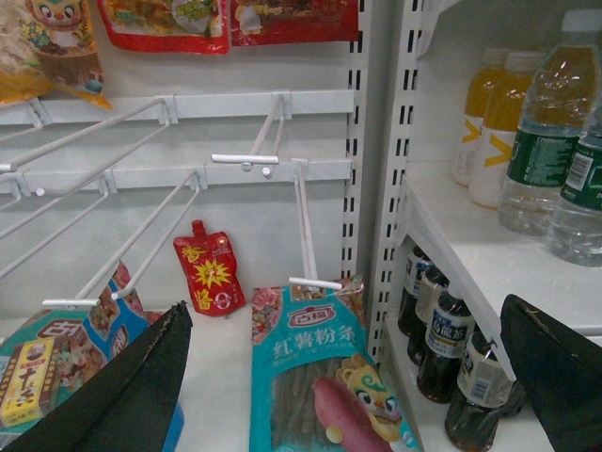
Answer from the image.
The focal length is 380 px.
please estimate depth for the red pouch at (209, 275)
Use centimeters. Around 64.3cm
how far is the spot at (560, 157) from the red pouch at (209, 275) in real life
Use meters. Around 0.520m
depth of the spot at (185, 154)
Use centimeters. Around 54.8cm
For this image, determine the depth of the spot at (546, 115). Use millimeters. Around 369mm
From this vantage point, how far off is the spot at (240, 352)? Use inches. Around 23.5in
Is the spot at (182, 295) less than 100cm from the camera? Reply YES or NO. YES
